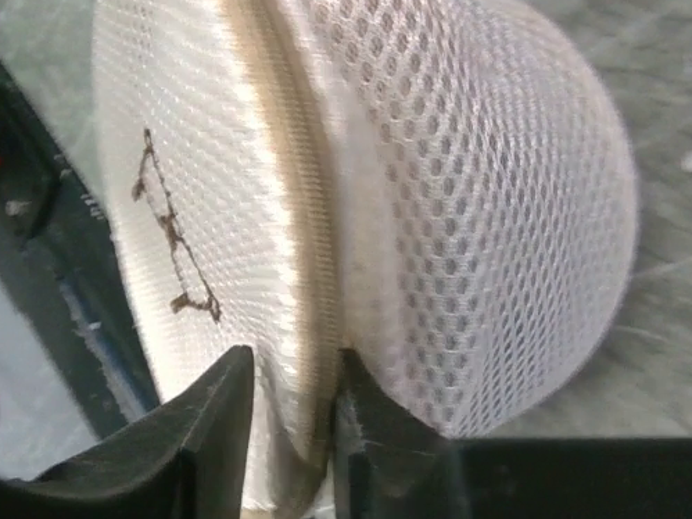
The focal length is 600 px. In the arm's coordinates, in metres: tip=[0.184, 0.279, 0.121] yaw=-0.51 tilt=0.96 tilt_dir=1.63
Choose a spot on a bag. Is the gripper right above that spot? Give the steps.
Bag: pixel (411, 163)
Spot straight below the gripper: (474, 308)
Error right in the image: about 0.033 m, ignoring height (the point only appears left of the landing spot because of the viewpoint)
Error up in the image: about 0.046 m
Image right, in the arm's axes = (cos(yaw), sin(yaw)) = (cos(-0.51), sin(-0.51)) = (0.873, -0.488)
Image up, in the arm's axes = (-sin(yaw), cos(yaw)) = (0.488, 0.873)
Move = error right * image right + error up * image up = 0.033 * (0.873, -0.488) + 0.046 * (0.488, 0.873) = (0.051, 0.024) m
Target = tip + move = (0.184, 0.279) + (0.051, 0.024) = (0.235, 0.303) m
Distance to move = sqrt(0.051^2 + 0.024^2) = 0.056 m
Lined up (within 0.02 m)? 0.056 >= 0.02, so no
